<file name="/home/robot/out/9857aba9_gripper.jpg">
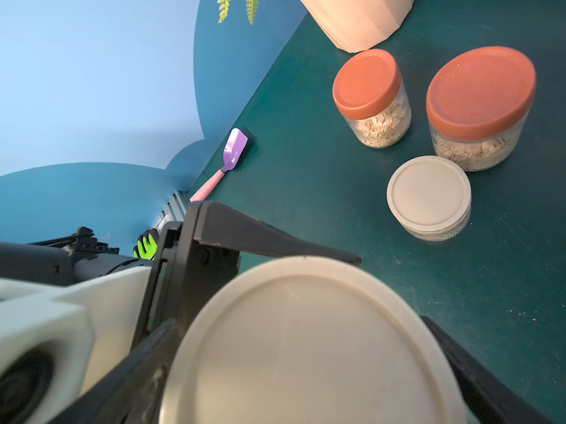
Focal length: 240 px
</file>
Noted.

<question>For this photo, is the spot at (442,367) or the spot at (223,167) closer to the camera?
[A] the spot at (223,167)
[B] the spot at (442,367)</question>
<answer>[B] the spot at (442,367)</answer>
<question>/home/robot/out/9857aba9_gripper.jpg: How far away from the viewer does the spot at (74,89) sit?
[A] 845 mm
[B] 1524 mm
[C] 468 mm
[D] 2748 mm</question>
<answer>[C] 468 mm</answer>
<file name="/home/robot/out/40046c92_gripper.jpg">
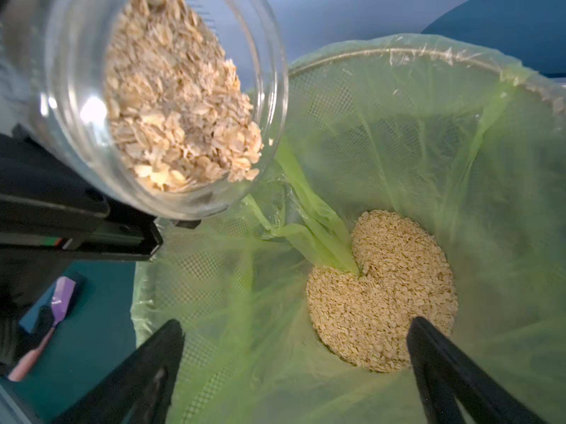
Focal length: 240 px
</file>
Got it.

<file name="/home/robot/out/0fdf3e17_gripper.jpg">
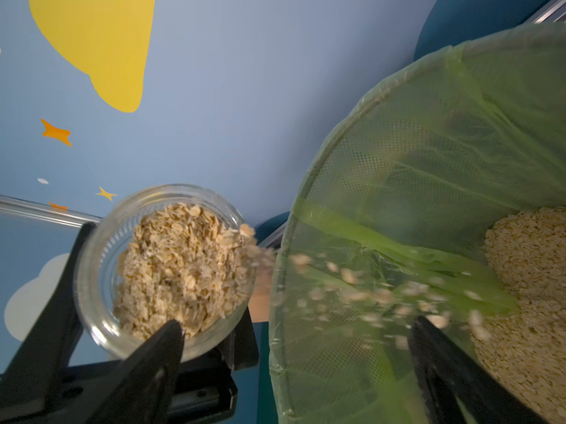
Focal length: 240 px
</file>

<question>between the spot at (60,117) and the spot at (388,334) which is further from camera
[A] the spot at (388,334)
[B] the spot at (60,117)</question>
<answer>[B] the spot at (60,117)</answer>
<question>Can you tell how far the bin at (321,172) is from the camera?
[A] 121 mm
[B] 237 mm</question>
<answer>[B] 237 mm</answer>
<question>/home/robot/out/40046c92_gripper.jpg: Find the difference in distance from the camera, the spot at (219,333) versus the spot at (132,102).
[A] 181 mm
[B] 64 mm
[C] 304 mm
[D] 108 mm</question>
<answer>[D] 108 mm</answer>
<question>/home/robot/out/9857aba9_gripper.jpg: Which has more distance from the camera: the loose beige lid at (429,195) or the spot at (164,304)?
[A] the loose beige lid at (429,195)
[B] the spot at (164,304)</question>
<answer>[A] the loose beige lid at (429,195)</answer>
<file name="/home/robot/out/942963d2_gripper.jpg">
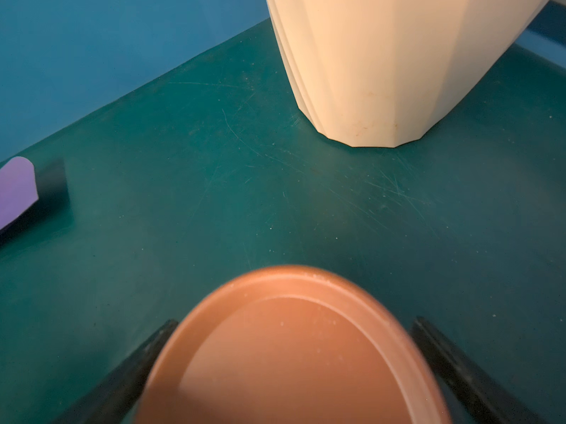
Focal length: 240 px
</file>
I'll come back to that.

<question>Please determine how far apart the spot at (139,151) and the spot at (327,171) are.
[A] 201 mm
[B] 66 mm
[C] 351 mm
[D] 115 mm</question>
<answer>[A] 201 mm</answer>
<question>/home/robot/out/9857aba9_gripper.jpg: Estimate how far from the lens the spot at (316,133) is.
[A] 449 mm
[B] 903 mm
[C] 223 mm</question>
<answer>[A] 449 mm</answer>
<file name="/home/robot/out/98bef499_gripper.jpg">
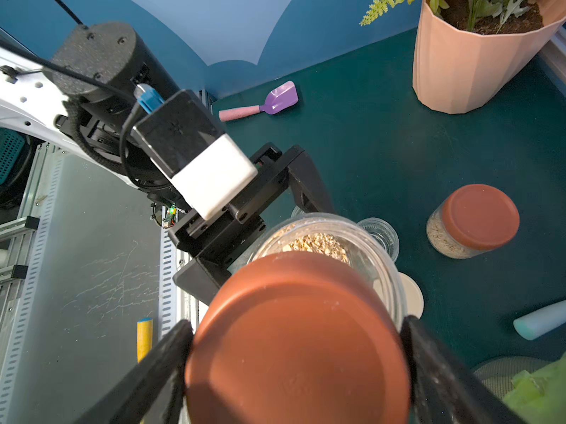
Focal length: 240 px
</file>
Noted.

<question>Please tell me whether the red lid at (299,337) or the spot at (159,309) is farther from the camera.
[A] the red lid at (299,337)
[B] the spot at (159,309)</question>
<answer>[B] the spot at (159,309)</answer>
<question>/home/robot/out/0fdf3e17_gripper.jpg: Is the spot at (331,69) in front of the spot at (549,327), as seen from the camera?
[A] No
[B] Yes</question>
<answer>[A] No</answer>
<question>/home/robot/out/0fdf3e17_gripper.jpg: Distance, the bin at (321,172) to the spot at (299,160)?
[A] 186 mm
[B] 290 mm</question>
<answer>[B] 290 mm</answer>
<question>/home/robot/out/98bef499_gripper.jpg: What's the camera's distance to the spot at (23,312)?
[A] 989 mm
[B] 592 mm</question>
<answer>[B] 592 mm</answer>
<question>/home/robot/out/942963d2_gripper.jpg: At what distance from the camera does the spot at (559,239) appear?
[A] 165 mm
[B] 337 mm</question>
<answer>[A] 165 mm</answer>
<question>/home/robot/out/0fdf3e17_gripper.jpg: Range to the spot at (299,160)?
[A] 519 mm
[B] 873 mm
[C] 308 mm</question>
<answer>[A] 519 mm</answer>
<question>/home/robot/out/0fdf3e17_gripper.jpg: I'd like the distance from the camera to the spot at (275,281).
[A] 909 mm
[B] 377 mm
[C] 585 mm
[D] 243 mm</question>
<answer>[D] 243 mm</answer>
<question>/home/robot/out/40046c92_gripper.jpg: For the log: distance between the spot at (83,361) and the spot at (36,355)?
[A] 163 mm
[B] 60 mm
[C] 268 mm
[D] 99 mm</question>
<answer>[A] 163 mm</answer>
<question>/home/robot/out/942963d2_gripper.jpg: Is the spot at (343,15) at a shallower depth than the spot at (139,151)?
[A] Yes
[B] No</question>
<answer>[A] Yes</answer>
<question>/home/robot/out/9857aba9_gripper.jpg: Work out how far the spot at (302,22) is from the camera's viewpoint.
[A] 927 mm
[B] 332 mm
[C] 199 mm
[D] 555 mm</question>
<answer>[D] 555 mm</answer>
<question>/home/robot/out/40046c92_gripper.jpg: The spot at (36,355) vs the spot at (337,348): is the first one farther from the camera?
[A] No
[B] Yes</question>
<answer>[B] Yes</answer>
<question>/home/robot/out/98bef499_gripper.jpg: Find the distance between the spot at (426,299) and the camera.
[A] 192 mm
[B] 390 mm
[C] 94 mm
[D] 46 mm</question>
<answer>[B] 390 mm</answer>
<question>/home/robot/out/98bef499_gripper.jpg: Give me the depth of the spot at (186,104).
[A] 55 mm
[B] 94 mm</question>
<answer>[B] 94 mm</answer>
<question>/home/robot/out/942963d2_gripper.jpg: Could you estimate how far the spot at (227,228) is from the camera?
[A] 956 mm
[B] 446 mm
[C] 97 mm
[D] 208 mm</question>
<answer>[D] 208 mm</answer>
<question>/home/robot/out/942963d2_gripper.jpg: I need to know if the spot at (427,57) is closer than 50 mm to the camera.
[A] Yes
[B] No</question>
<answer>[B] No</answer>
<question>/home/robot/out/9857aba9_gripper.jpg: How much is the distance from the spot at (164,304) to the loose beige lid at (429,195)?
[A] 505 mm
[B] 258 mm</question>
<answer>[B] 258 mm</answer>
